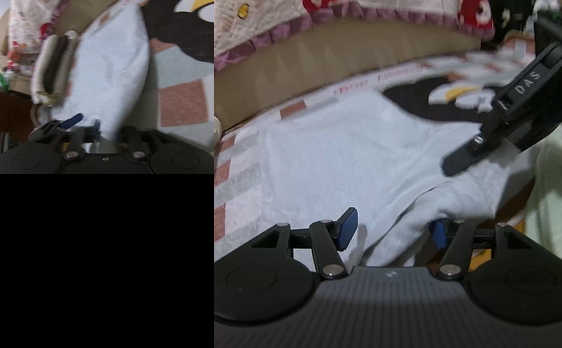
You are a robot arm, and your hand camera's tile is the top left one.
- Would you say the patterned blanket @ (182, 100) or the spot at (70, 72) is farther from the camera?
- The spot at (70, 72)
- Can you see whether the spot at (95, 85) or the spot at (37, 11) is farther from the camera?
- The spot at (37, 11)
- Check: the spot at (117, 66) nearer than 50 centimeters to camera? Answer yes or no.
- Yes
- What distance separates the patterned blanket @ (182, 100) from the spot at (95, 85)?
- 21.4 centimeters
- Estimate the real-world distance between the spot at (46, 85) and the spot at (65, 70).
- 13.2 centimeters
- how much behind the spot at (46, 85) is the spot at (65, 70)
- 9.5 centimeters
